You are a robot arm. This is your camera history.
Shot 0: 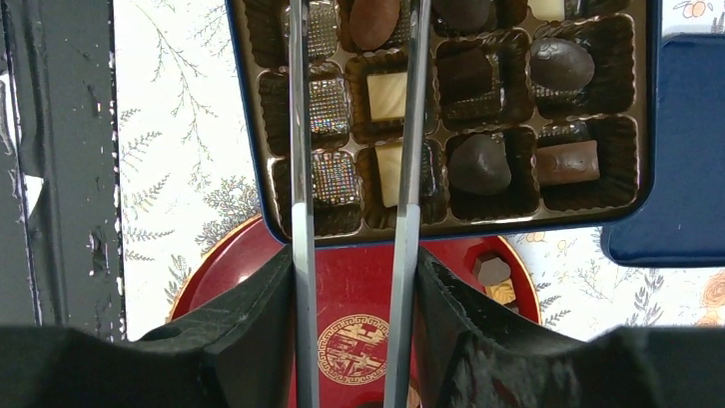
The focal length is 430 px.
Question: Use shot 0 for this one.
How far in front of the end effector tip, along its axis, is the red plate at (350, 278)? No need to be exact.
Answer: ~9 cm

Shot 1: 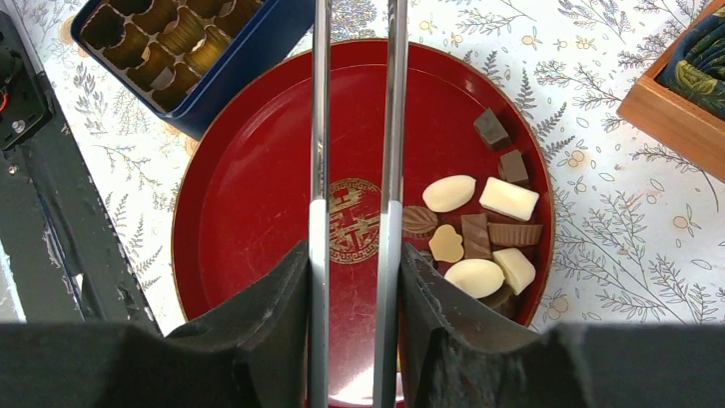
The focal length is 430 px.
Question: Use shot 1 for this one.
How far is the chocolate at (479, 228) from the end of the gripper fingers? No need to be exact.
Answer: ~18 cm

